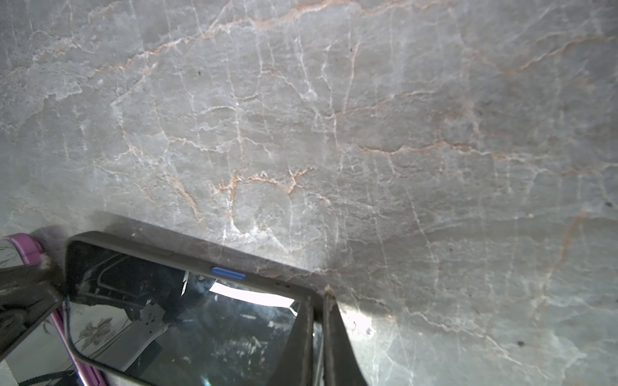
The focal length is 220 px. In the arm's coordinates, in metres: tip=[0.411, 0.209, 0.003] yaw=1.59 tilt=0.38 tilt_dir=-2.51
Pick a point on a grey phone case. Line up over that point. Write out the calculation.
Grey phone case: at (150, 248)
Where the gripper would land: (319, 292)
Offset right in the picture ≈ -0.094 m
Offset up in the picture ≈ 0.014 m
Picture right, in the arm's axes = (cos(yaw), sin(yaw)) = (cos(1.59), sin(1.59)) = (-0.019, 1.000)
Picture up, in the arm's axes = (-sin(yaw), cos(yaw)) = (-1.000, -0.019)
Move = offset right × picture right + offset up × picture up = -0.094 × (-0.019, 1.000) + 0.014 × (-1.000, -0.019) = (-0.012, -0.094) m
Target = tip + move = (0.411, 0.209) + (-0.012, -0.094) = (0.399, 0.115) m
Length of the move = √((-0.012)² + (-0.094)²) = 0.095 m
Already lined up (within 0.02 m)? 0.095 ≥ 0.02, so no
